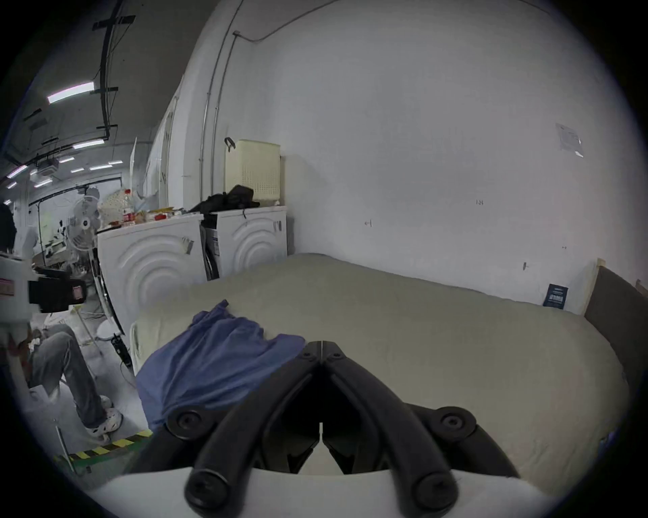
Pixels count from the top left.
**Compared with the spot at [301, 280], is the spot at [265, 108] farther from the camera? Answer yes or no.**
Yes

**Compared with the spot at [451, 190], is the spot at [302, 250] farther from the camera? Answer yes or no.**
Yes

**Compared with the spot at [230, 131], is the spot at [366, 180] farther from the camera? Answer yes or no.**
No

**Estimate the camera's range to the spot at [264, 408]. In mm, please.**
51

